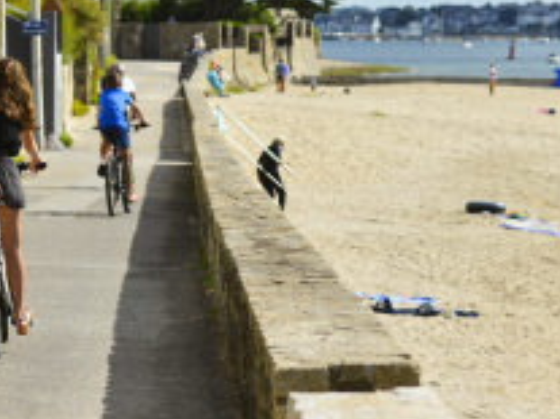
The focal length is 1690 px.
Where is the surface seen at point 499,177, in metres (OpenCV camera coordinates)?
(5.52, -0.82, 42.82)

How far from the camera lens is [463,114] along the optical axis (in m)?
68.7

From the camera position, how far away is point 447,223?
30822 mm

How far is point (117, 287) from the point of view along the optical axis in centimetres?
1349

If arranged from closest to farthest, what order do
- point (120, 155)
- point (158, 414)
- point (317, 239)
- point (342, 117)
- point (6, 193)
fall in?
point (158, 414) < point (6, 193) < point (120, 155) < point (317, 239) < point (342, 117)

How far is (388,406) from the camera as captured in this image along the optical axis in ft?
15.2

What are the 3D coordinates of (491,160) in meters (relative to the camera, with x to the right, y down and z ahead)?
(5.94, -1.37, 47.82)

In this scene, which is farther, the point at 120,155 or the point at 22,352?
the point at 120,155

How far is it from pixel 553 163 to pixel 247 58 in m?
32.0

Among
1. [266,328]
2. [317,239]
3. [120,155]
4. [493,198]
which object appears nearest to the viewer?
[266,328]

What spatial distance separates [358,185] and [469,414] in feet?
76.0

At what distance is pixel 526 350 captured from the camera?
1805 centimetres

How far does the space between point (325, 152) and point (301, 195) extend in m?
8.88

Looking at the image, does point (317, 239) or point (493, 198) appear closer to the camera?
point (317, 239)

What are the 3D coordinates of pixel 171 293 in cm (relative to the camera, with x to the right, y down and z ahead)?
(-85, 66, 1328)

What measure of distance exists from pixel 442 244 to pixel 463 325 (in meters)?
7.85

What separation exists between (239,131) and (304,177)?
6711 mm

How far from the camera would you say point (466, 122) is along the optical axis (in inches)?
2458

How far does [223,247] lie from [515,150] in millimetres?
42635

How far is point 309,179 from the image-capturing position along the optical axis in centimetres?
3723

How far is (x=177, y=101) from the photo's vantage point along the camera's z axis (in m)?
49.3

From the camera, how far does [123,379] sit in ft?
31.4
